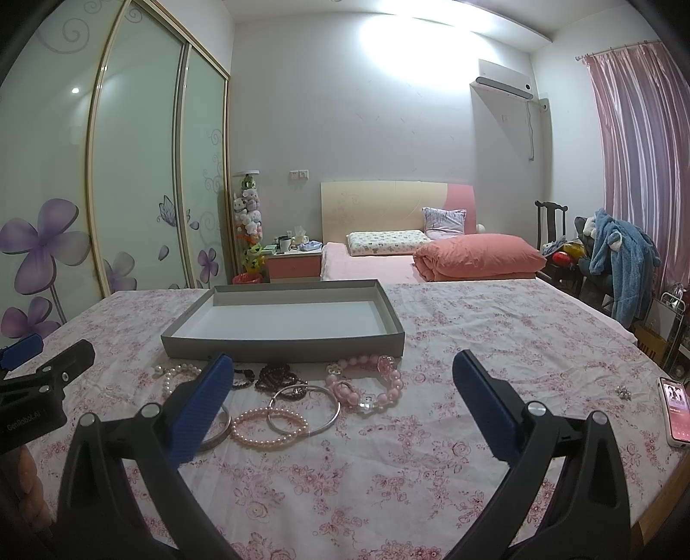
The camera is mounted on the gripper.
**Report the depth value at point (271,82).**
The depth is 191.5 centimeters.

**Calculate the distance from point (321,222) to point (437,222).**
I'd say 104.6 centimeters.

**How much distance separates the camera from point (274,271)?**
Looks like 214.7 centimeters.

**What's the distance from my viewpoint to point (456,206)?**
Maybe 227.3 centimeters.

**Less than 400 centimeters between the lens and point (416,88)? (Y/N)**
Y

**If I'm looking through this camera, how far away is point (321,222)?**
It's about 236.2 centimeters away.

